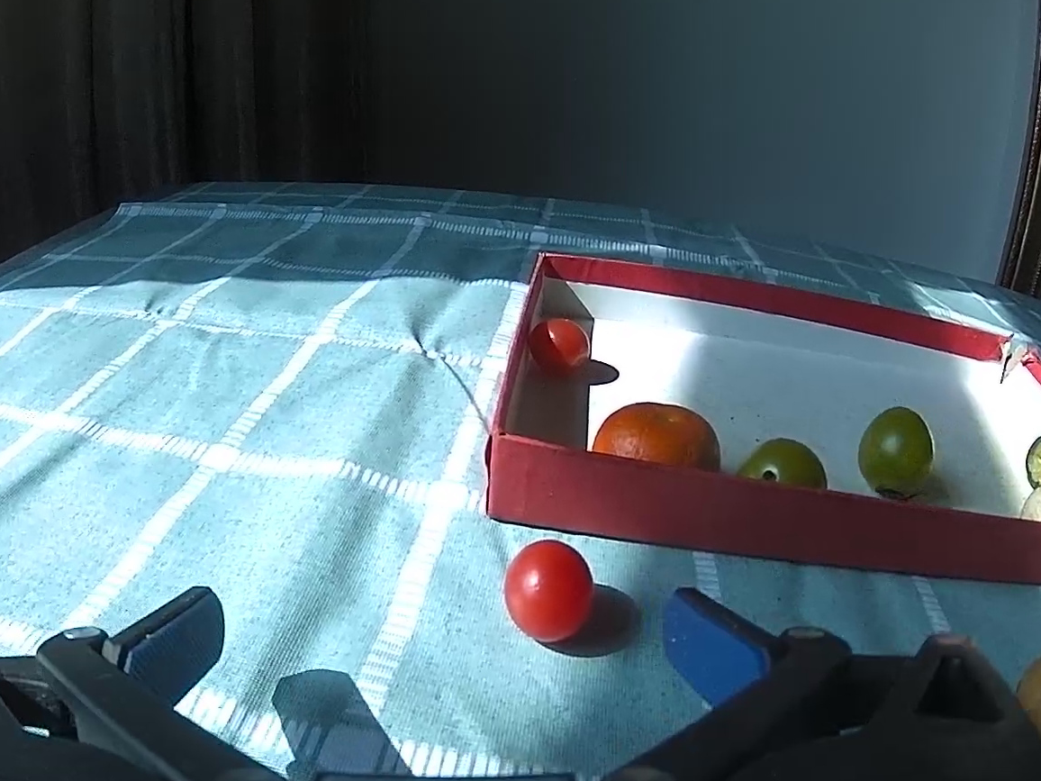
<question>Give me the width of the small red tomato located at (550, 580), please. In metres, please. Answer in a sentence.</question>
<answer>The physical width of the small red tomato located at (550, 580) comes out to 0.024 metres.</answer>
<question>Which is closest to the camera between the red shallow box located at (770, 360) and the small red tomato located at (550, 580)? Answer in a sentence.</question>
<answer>Between the red shallow box located at (770, 360) and the small red tomato located at (550, 580), the one closer to the camera is the small red tomato.</answer>
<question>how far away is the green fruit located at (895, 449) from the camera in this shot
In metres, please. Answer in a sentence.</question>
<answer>From where the picture was taken, the green fruit located at (895, 449) is about 0.220 metres away.</answer>
